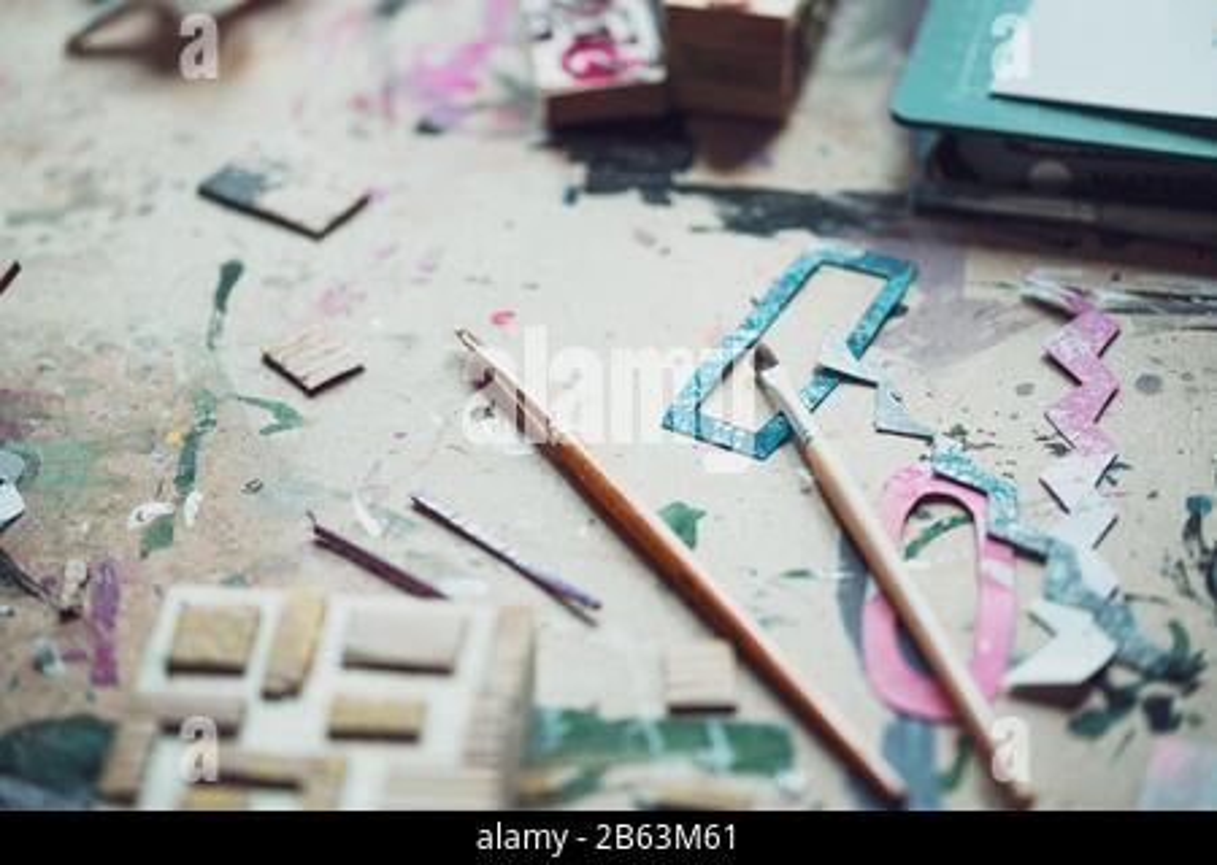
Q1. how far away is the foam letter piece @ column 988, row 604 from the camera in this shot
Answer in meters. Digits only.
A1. 0.511

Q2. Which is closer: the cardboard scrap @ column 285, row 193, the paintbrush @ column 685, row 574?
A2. paintbrush

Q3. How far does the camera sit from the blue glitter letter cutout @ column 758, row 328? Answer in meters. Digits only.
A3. 0.581

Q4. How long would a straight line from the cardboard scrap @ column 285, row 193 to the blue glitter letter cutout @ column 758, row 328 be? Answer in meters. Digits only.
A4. 0.166

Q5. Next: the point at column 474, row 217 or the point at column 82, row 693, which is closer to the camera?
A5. point at column 82, row 693

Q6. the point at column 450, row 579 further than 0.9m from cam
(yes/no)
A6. No

